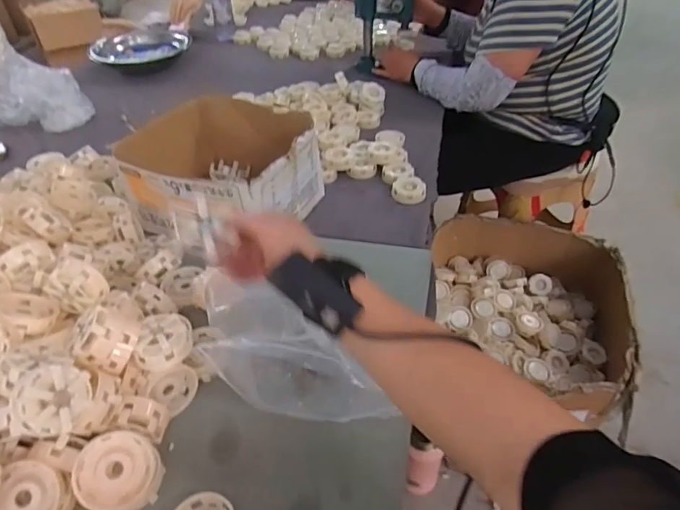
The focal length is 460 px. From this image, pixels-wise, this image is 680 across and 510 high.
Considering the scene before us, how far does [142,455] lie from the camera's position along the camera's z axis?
1.480 feet

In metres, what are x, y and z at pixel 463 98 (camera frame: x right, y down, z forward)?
(0.293, -0.369, 1.089)

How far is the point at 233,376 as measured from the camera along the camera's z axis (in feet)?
1.87

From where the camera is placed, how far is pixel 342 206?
84.2 cm

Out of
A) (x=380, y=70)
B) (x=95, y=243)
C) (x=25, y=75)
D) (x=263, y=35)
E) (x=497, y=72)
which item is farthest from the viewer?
(x=263, y=35)

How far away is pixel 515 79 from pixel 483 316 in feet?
1.89

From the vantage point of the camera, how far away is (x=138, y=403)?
1.666ft

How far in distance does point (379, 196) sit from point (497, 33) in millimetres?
525

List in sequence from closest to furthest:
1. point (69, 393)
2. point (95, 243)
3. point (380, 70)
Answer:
1. point (69, 393)
2. point (95, 243)
3. point (380, 70)

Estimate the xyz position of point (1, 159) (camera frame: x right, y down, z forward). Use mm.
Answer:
(-772, -218, 1052)

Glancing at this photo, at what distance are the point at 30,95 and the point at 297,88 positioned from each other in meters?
0.65

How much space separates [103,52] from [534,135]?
4.265 ft

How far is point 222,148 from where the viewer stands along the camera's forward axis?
918 millimetres

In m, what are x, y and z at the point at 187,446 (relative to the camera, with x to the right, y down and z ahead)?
(-0.175, 0.220, 0.528)

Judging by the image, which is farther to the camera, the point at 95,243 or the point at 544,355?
the point at 544,355

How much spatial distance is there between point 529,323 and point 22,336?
102.4 centimetres

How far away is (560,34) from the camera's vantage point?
99.8 centimetres

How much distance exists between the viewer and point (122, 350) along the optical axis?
0.52 meters

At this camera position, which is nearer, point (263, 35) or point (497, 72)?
point (497, 72)

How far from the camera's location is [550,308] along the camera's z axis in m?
1.22

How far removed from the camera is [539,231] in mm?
1261

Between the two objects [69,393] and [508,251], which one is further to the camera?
[508,251]

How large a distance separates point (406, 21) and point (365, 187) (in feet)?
2.13
